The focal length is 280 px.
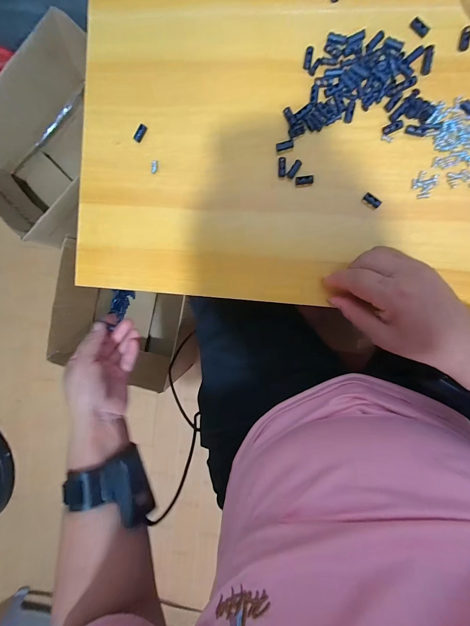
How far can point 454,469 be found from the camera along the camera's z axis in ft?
0.707

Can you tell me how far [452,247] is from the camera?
0.932ft

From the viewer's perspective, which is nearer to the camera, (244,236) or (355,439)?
(355,439)

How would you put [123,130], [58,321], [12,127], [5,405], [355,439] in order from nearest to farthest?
[355,439]
[123,130]
[58,321]
[12,127]
[5,405]

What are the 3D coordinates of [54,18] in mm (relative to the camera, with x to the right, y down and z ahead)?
(-400, -653, 620)

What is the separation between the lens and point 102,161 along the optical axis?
318 millimetres

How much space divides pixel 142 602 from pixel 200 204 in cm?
41.4

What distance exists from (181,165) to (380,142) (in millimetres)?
209

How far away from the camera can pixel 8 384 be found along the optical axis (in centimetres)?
100.0

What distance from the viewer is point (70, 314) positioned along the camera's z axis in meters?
0.658

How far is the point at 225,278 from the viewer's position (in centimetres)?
31.4

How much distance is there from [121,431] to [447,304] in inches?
13.77

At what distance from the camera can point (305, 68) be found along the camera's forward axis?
0.938 feet

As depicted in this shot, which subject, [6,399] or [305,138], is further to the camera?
[6,399]

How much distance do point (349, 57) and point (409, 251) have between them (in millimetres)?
203

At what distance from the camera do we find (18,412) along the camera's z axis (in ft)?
3.250

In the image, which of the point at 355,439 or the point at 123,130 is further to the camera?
the point at 123,130

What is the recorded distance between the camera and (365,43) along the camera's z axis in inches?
10.90

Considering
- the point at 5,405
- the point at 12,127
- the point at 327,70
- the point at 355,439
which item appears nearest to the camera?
the point at 355,439

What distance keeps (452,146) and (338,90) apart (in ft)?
0.408

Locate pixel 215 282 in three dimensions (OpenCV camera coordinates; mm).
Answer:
(-22, -34, 314)

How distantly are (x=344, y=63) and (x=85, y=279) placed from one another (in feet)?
1.170

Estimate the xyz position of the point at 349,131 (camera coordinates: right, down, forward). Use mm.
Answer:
(117, -185, 284)
